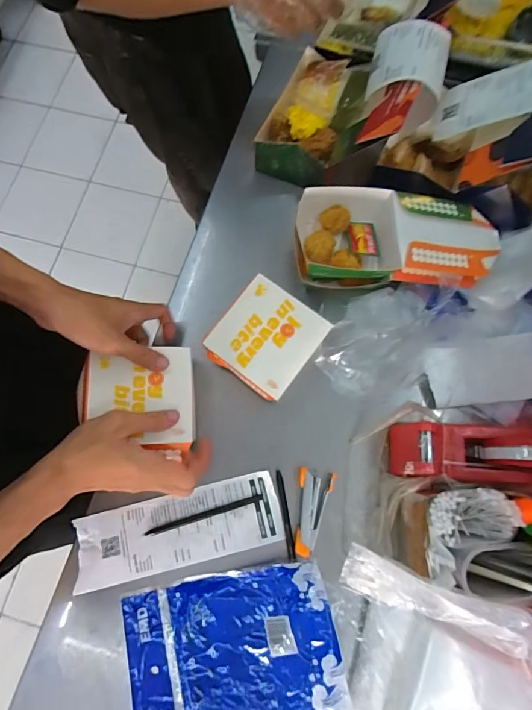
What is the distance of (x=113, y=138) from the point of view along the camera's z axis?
167.5 centimetres

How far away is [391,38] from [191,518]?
0.586 meters

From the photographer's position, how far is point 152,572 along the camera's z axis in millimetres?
439

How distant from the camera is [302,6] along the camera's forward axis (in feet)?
1.500

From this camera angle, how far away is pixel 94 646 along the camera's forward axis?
422 mm

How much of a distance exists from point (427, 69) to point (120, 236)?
1.396 m

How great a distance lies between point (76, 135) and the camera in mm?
1848

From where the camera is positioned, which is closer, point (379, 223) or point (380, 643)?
point (380, 643)

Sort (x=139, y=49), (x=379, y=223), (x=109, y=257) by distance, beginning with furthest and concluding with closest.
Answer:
(x=109, y=257) → (x=139, y=49) → (x=379, y=223)

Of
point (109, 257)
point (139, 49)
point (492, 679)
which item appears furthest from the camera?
point (109, 257)

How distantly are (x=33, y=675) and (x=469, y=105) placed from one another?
32.06 inches

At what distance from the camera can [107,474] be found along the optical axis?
371 mm

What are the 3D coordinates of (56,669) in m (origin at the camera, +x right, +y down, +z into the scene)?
(-0.222, 0.333, 0.418)

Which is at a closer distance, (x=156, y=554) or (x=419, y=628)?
(x=419, y=628)

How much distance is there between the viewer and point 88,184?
163.1cm

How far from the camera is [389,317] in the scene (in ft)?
1.519

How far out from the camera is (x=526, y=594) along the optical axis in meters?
0.348

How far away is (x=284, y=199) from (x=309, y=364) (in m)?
0.244

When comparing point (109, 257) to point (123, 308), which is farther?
point (109, 257)

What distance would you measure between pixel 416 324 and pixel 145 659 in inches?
18.78

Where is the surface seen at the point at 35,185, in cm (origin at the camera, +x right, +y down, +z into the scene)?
(-92.3, -67.9, 157.6)

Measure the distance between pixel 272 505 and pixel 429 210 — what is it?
403 mm

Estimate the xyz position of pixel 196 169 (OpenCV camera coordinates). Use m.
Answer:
(-0.173, -0.463, 0.984)
